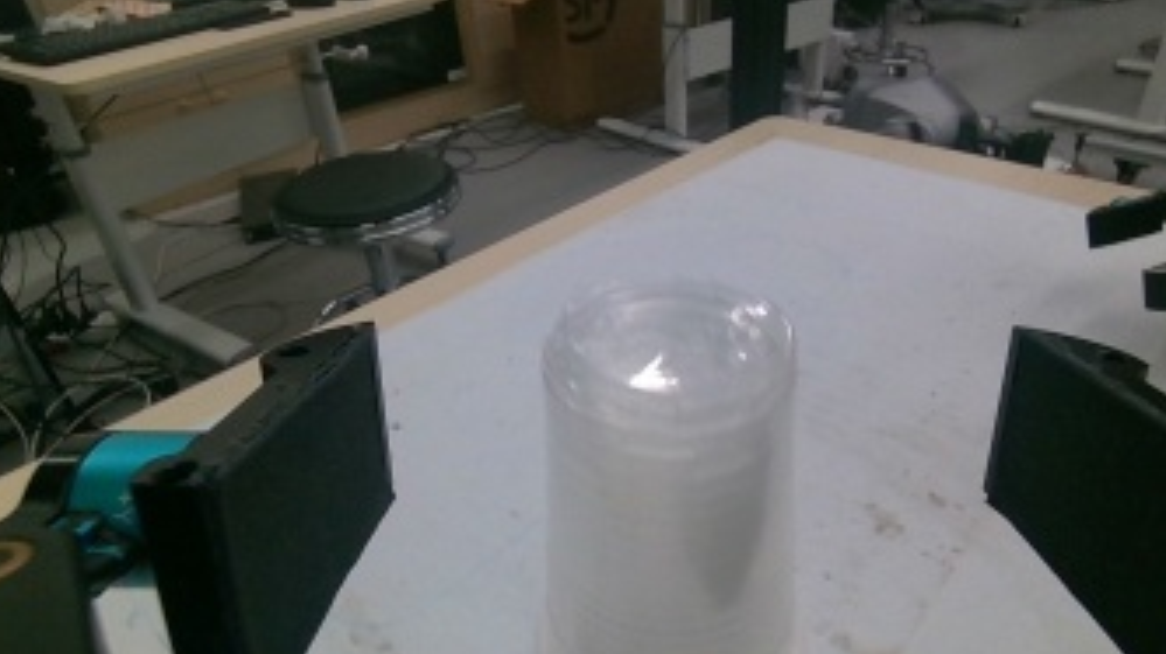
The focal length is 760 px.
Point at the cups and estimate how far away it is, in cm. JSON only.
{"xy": [674, 515], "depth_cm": 14.5}
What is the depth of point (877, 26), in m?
2.974
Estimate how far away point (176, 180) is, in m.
1.716
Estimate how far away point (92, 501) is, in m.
0.074
